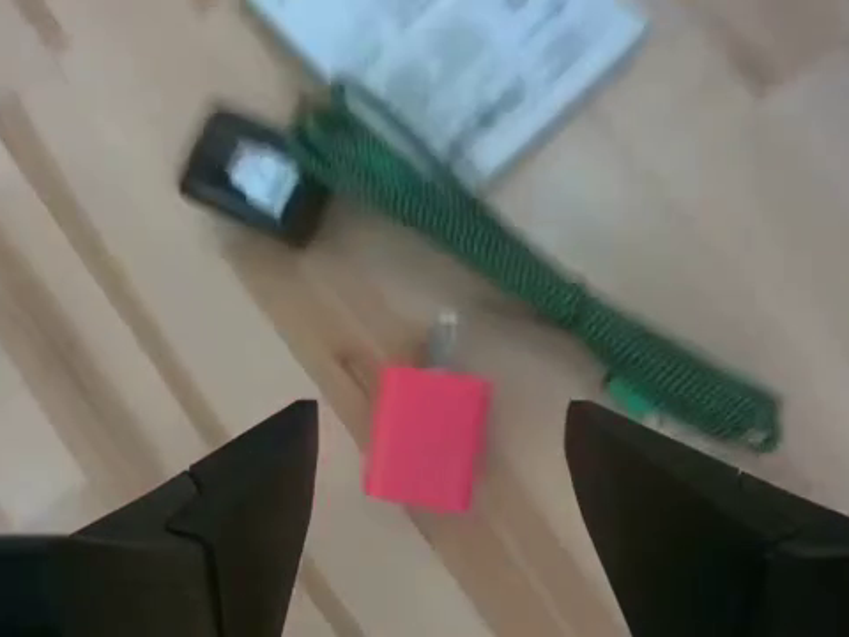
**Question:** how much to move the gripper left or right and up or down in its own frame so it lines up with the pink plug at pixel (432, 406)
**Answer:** 0.1 inches to the right / 0.9 inches down

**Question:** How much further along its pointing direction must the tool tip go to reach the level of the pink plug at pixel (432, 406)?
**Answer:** 1.9 inches

